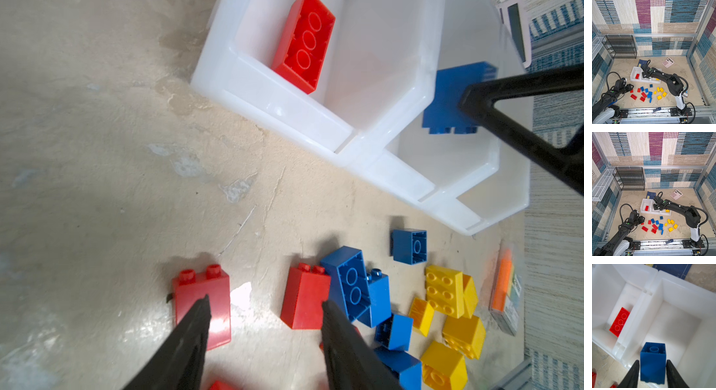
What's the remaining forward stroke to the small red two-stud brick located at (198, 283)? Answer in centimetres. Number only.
3.0
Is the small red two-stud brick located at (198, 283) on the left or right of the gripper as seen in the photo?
left
